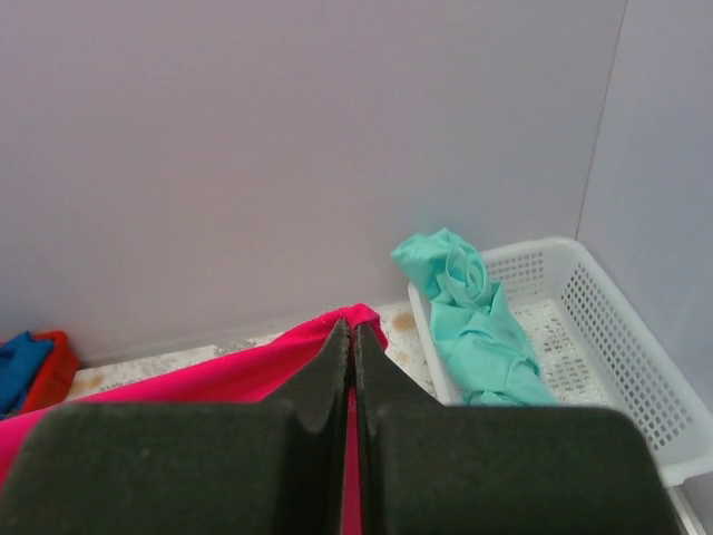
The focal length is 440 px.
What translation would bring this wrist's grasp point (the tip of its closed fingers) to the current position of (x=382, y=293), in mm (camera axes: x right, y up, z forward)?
(46, -18, 618)

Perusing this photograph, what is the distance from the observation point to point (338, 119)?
54.5 cm

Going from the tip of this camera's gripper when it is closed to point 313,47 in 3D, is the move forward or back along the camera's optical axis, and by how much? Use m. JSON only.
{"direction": "forward", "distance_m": 0.335}

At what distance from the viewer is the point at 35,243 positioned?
0.649 meters

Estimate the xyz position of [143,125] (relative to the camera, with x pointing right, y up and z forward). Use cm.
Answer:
(-26.2, 18.0, 53.3)

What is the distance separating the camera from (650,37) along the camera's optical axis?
1.464ft

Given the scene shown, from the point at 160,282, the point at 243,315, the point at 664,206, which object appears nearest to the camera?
the point at 664,206

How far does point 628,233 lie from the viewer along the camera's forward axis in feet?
1.798

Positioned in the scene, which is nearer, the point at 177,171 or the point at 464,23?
the point at 464,23

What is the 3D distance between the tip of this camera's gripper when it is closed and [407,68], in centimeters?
44.4

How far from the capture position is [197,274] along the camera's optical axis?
0.710 m

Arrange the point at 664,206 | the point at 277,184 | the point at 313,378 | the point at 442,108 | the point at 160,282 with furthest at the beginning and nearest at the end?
1. the point at 160,282
2. the point at 277,184
3. the point at 442,108
4. the point at 664,206
5. the point at 313,378

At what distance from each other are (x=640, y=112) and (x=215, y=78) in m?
0.481

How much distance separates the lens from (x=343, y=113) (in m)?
0.539

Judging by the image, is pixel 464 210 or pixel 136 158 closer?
pixel 136 158

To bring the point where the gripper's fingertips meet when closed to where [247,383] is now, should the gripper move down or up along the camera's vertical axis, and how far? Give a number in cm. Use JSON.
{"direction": "down", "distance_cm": 2.3}

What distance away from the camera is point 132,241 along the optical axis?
2.151ft

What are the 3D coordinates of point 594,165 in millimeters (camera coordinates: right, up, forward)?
(330, 149, 603)

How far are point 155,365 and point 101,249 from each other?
243mm

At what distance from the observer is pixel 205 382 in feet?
0.545

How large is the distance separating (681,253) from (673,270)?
25 millimetres

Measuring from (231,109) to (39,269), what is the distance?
1.403ft

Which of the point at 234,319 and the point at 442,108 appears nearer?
the point at 442,108

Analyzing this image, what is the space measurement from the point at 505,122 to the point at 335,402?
0.559 meters

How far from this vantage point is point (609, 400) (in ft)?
1.903

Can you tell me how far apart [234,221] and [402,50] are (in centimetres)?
32.7

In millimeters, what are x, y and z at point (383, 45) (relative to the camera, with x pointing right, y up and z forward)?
(30, 254, 487)
